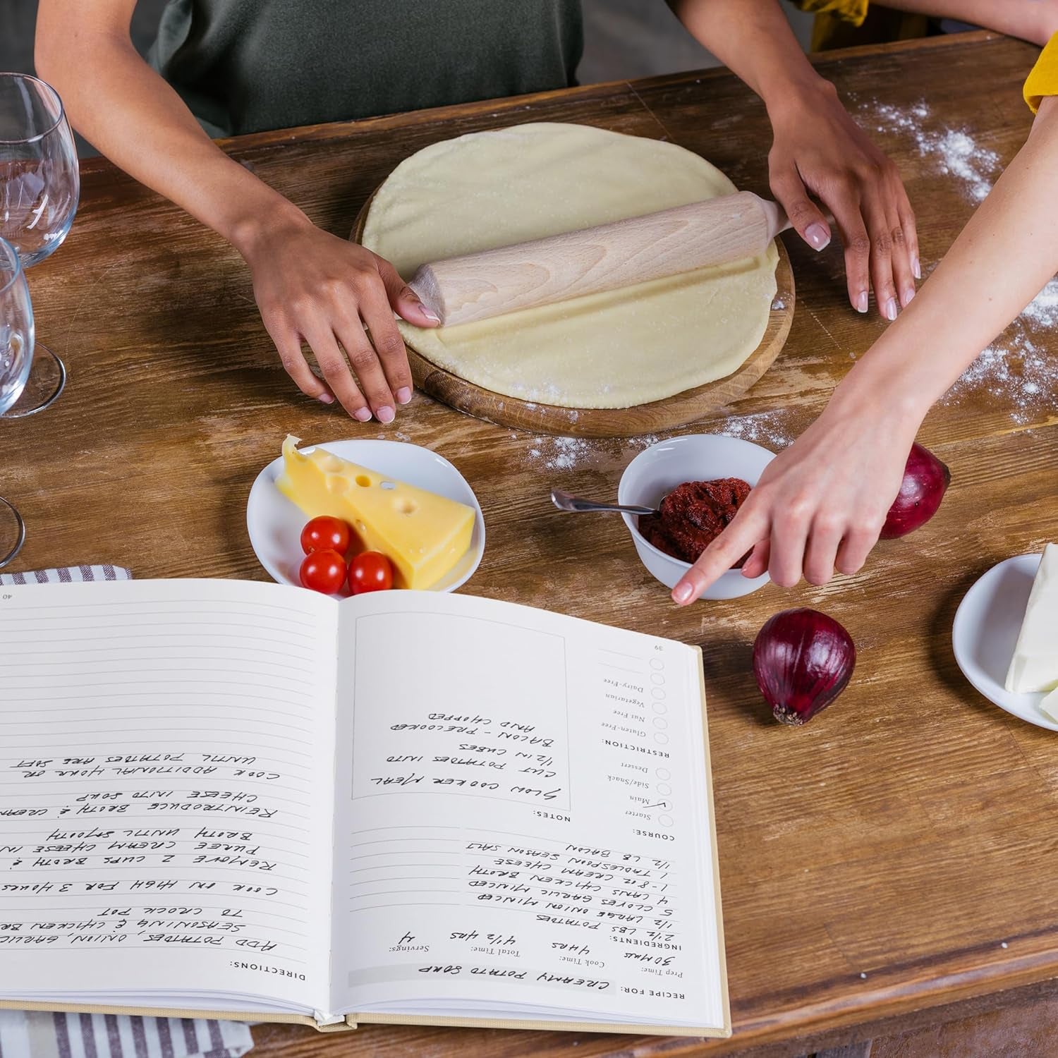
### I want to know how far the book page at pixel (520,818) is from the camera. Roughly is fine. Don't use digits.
eighty-four centimetres

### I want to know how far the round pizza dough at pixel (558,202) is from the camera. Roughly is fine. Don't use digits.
one hundred twenty-one centimetres

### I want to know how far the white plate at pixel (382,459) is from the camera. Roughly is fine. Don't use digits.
one hundred two centimetres

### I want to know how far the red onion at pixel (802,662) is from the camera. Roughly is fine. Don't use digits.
ninety-two centimetres

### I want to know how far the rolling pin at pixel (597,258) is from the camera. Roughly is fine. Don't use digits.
one hundred eleven centimetres

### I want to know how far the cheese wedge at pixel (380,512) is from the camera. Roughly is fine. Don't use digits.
ninety-seven centimetres

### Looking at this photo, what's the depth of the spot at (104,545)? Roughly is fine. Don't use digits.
ninety-eight centimetres

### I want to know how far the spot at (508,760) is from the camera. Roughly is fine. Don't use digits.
eighty-six centimetres

